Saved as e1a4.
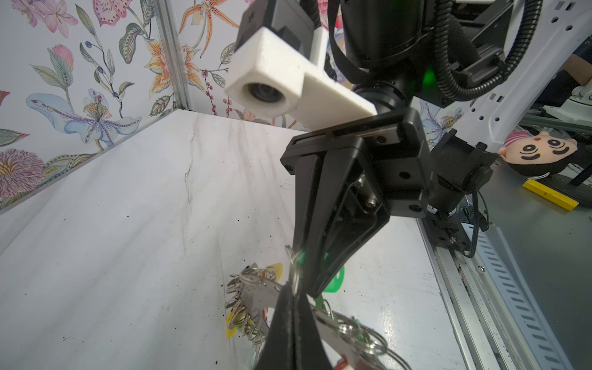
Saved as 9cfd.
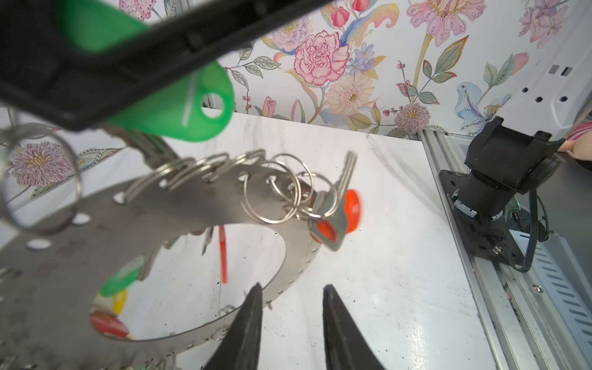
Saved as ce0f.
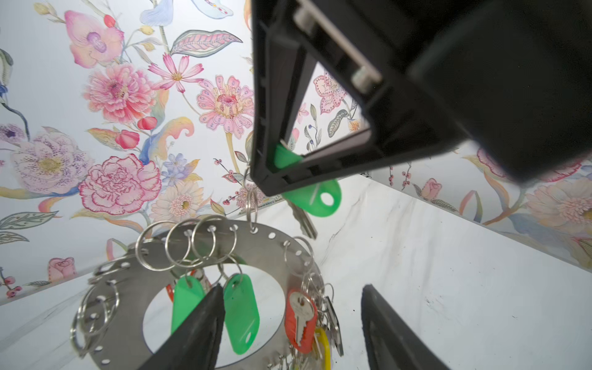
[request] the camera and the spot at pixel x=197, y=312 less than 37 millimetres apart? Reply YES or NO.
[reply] NO
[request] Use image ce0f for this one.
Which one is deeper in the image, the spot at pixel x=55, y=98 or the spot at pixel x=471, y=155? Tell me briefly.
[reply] The spot at pixel x=471, y=155 is further away.
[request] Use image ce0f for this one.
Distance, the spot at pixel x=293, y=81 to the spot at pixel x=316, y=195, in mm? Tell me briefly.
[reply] Roughly 45 millimetres in a straight line.
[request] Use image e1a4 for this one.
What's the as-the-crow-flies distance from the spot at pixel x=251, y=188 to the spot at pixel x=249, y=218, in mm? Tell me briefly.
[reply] It comes to 76 millimetres.
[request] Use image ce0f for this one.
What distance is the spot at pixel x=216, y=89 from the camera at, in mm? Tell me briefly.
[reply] Roughly 518 millimetres from the viewpoint.
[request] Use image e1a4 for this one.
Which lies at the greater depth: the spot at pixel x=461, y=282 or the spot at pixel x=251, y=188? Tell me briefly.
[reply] My answer is the spot at pixel x=251, y=188.
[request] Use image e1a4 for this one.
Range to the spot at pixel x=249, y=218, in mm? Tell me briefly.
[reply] Maybe 378 millimetres.
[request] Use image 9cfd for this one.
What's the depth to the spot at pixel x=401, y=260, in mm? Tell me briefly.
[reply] 295 millimetres or so.
